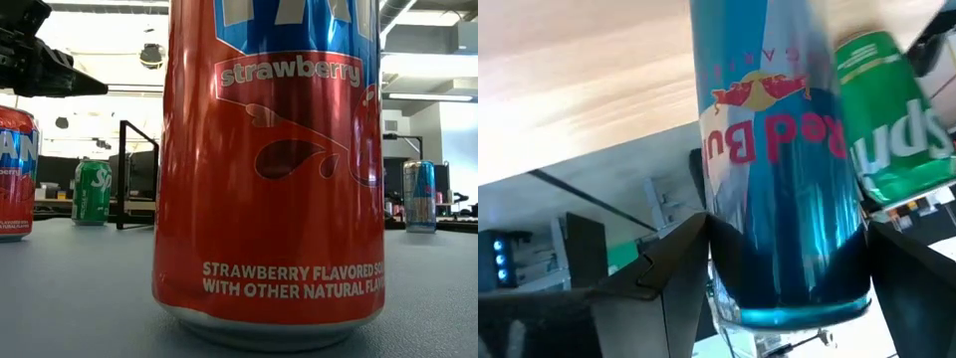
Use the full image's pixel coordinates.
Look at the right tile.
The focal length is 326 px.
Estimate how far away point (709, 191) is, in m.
0.106
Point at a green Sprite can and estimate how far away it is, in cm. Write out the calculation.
Location: (893, 113)
Edge pixels: (844, 43), (919, 197)
Size in pixels = √((919 − 844)² + (197 − 43)²) = 171 px
Physical size ≈ 11.6 cm
Distance from the camera = focal length × physical size / size in pixels = 326 × 11.6 / 171 = 22.1 cm
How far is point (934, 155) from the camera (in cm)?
20.1
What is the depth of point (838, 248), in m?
0.092
